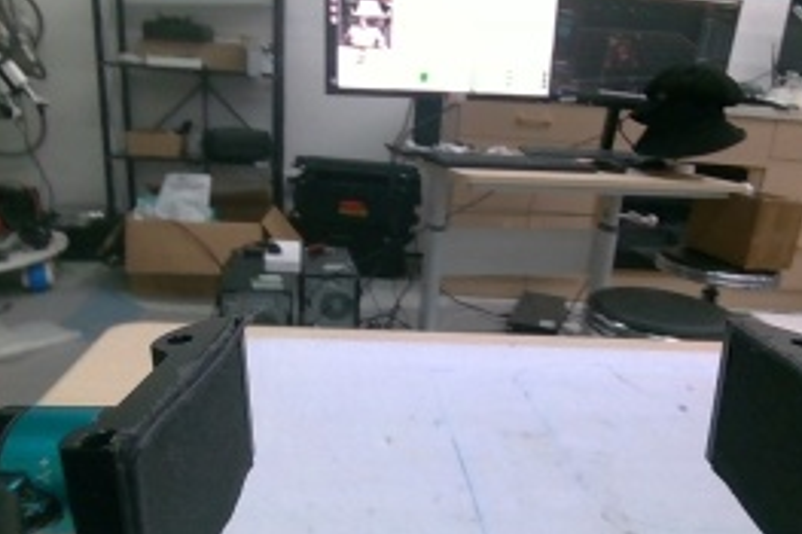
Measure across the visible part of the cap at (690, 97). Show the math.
Real size ≈ 21.0 cm
Endpoints: (690, 65), (690, 154)
Apparent size = 154 − 65 = 89 px
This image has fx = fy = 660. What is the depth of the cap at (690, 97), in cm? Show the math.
Depth = focal length × real size / apparent size = 660 × 21.0 / 89 = 155.7 cm
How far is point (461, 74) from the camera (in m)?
1.71
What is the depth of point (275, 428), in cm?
33.3
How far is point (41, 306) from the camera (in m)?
2.29
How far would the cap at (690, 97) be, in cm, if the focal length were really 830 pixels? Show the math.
Depth = focal length × real size / apparent size = 830 × 21.0 / 89 = 195.8 cm
